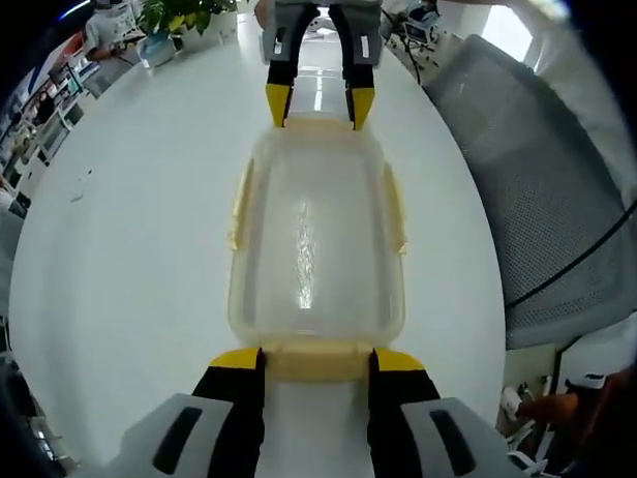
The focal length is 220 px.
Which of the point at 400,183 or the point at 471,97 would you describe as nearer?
the point at 400,183

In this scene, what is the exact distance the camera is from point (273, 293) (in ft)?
0.499

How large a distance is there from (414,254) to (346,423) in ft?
0.474

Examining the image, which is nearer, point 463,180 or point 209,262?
point 209,262

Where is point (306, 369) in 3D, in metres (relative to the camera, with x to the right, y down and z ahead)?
(-0.007, 0.076, 0.112)

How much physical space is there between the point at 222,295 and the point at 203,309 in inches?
0.81

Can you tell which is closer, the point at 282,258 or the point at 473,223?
the point at 282,258

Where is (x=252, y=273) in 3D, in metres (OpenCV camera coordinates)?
(-0.049, 0.026, 0.157)

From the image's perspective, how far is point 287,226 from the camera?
174 mm

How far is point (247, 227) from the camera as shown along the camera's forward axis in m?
0.172

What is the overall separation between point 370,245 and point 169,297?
17.2 centimetres

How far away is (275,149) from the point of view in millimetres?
187

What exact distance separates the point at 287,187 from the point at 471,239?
0.590 feet

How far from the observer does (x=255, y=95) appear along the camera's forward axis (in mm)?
257

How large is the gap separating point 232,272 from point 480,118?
1.276 feet

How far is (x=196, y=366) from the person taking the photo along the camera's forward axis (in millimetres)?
127

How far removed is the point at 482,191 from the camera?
24.1 cm

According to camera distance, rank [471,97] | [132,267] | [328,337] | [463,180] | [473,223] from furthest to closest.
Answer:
1. [471,97]
2. [463,180]
3. [473,223]
4. [132,267]
5. [328,337]

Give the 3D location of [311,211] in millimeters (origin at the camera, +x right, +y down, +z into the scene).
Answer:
(-6, -23, 180)

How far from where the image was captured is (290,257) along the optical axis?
0.537 ft

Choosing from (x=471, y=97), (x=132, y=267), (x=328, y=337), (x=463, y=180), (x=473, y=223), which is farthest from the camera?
(x=471, y=97)

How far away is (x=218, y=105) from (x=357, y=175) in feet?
0.759

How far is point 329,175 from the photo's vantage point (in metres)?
0.194
